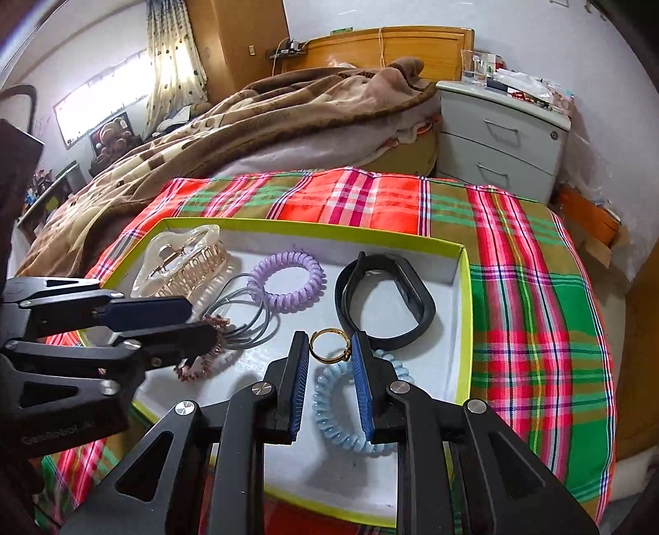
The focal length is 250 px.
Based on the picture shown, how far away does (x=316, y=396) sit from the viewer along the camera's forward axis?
11.8 cm

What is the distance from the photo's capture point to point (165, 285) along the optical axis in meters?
0.149

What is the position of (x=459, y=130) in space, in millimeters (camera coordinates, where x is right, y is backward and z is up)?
(386, -580, 428)

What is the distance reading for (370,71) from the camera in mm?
738

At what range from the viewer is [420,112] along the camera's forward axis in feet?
2.010

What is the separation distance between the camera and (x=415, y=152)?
0.672 m

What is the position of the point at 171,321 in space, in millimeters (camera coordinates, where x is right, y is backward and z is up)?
(-94, -130, -27)

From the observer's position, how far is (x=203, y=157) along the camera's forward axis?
0.440 meters

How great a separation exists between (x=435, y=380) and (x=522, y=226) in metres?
0.178

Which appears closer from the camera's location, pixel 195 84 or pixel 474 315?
pixel 474 315

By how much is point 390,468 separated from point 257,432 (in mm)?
76

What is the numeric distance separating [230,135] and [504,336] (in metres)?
0.575

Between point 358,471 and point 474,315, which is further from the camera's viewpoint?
point 474,315

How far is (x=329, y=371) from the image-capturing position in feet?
0.410

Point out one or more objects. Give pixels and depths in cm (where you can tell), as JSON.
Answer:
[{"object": "plaid cloth", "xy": [535, 288], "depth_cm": 14.3}, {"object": "shallow green-rimmed tray", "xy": [464, 288], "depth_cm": 12.7}, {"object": "thin gold ring", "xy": [329, 343]}]

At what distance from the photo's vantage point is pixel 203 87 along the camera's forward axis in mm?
1684

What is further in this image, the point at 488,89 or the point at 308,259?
the point at 488,89

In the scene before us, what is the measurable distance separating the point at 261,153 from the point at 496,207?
43.1cm
